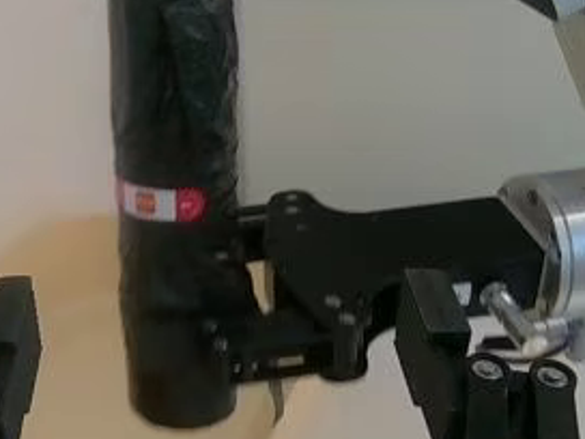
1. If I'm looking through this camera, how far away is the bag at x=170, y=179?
Roughly 26.9 centimeters
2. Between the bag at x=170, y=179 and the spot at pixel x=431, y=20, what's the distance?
Roughly 63.5 centimeters
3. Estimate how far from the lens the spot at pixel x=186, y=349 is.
Roughly 28.5 centimeters
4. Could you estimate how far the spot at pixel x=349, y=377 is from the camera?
Roughly 28.2 centimeters
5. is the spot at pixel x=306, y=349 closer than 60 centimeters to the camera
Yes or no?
Yes
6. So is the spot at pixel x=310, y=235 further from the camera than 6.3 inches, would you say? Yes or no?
Yes
